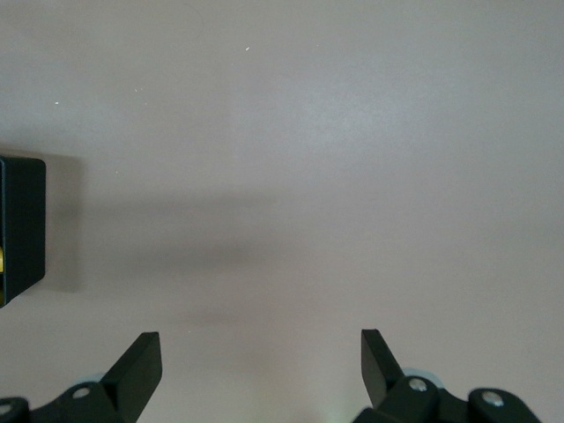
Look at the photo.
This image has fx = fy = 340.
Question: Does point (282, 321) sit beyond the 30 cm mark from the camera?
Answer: Yes

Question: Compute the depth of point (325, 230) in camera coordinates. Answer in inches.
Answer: It's roughly 23.8 in from the lens.

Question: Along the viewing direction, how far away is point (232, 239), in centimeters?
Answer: 61.1 cm from the camera.

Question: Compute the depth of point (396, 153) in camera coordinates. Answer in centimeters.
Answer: Close to 57.7 cm.

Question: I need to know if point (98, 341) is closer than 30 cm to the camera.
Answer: No

